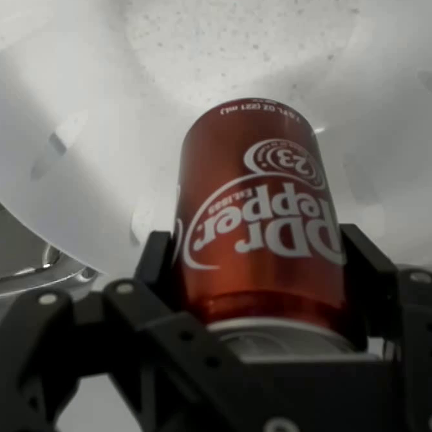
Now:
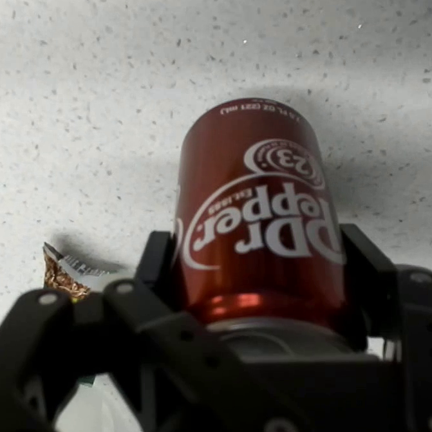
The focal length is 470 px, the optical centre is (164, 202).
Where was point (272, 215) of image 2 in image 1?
moved
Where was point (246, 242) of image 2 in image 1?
moved
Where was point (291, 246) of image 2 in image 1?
moved
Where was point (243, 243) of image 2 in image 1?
moved
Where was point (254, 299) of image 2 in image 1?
moved
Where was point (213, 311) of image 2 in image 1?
moved
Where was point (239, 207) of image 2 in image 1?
moved
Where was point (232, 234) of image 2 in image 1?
moved
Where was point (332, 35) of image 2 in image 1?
out of view
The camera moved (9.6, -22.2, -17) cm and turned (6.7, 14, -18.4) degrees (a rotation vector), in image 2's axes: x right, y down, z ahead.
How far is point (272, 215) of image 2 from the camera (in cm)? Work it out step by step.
Match in image 1: it moved, so can't triangulate
Estimated depth ~ 13.9 cm
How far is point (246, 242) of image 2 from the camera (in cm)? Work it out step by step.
Match in image 1: it moved, so can't triangulate
Estimated depth ~ 13.4 cm
